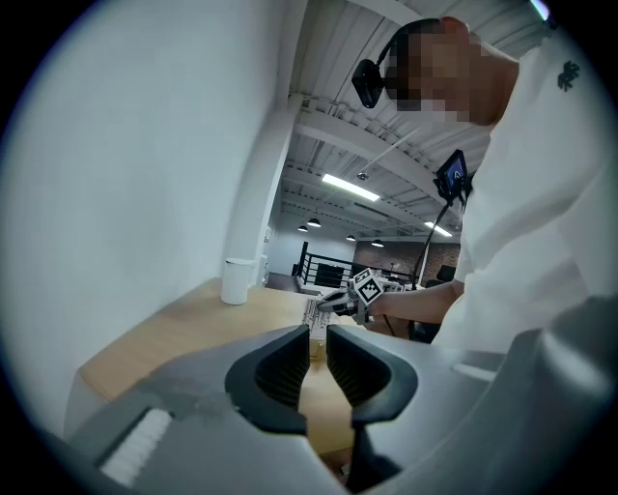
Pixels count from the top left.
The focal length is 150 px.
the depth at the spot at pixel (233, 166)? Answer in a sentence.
The camera's distance to the spot at pixel (233, 166) comes out to 0.88 m.
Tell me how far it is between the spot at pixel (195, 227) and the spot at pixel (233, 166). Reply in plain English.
Straight-line distance, the spot at pixel (195, 227) to the spot at pixel (233, 166): 0.54 m.
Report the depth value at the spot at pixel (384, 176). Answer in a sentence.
The spot at pixel (384, 176) lies at roughly 2.52 m from the camera.
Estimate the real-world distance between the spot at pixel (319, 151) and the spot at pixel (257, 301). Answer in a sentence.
The distance separating the spot at pixel (319, 151) and the spot at pixel (257, 301) is roughly 2.66 m.
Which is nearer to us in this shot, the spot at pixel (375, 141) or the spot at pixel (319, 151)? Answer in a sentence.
Out of the spot at pixel (375, 141) and the spot at pixel (319, 151), closest to the camera is the spot at pixel (375, 141).
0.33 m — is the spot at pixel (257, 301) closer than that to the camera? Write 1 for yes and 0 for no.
0
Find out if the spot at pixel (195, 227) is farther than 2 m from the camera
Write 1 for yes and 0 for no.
0
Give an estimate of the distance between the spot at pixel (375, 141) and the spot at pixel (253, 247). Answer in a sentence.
The distance from the spot at pixel (375, 141) to the spot at pixel (253, 247) is 2.15 m.
